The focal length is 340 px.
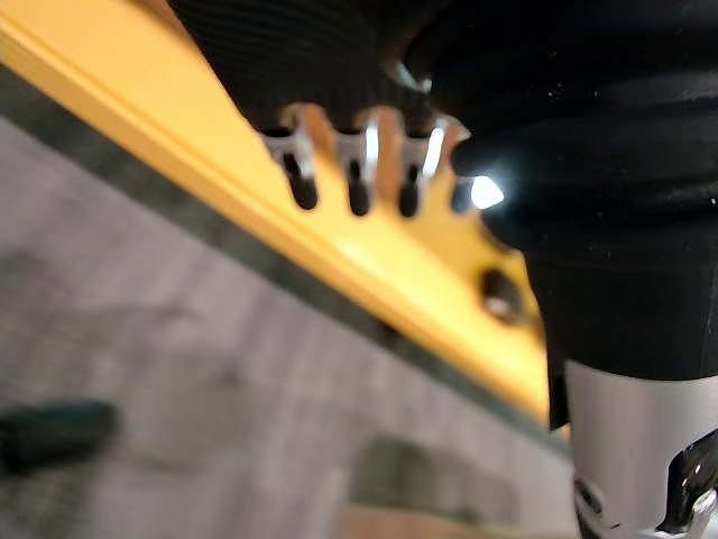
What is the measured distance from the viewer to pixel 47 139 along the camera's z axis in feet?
1.60

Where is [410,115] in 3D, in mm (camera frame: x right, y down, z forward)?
(17, -66, 136)

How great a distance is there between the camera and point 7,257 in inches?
16.28

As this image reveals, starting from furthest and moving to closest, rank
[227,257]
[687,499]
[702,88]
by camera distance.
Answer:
[227,257]
[687,499]
[702,88]

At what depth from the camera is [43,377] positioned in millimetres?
397

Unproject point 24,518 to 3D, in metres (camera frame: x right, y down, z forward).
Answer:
(-0.363, 0.252, 0.341)

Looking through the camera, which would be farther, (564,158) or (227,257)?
(227,257)

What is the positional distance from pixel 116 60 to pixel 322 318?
49.7 cm

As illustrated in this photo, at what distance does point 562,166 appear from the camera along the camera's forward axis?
0.260 ft

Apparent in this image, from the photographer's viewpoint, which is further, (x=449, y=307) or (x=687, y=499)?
(x=449, y=307)

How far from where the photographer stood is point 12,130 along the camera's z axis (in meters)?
0.46

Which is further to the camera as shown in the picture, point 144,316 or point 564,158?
point 144,316

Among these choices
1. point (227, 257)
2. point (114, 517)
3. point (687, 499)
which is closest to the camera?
point (687, 499)

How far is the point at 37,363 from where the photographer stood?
15.65 inches

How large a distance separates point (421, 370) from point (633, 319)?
0.77 m

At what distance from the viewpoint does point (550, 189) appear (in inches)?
3.31

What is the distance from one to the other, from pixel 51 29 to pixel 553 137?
52.9cm

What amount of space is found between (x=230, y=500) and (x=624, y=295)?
555mm

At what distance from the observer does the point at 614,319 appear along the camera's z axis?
0.338ft

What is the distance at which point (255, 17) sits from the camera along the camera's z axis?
0.08 m

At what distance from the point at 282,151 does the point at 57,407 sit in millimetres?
455

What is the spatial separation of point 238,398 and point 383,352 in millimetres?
341

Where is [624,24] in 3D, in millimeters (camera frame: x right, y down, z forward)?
(46, -46, 60)
